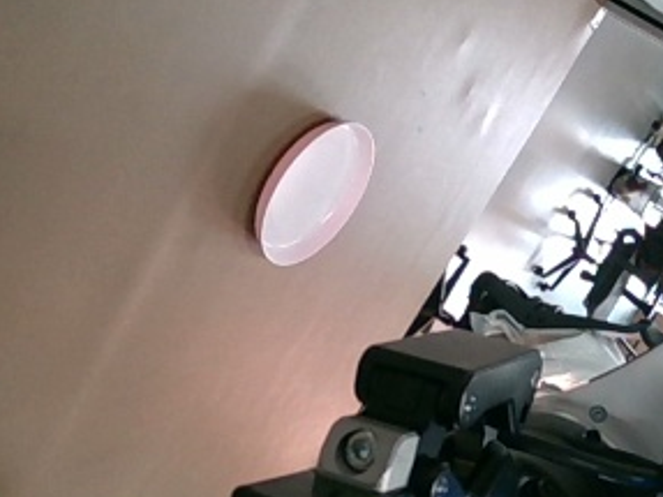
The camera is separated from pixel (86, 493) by 104.0 centimeters.
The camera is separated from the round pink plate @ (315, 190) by 104.3 centimeters.
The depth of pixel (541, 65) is 141.8 centimeters.
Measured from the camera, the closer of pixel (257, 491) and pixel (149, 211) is pixel (257, 491).
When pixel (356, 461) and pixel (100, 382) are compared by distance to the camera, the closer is pixel (356, 461).
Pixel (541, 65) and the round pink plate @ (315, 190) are 56.1 centimeters apart.
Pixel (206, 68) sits 80.7 centimeters from the camera.
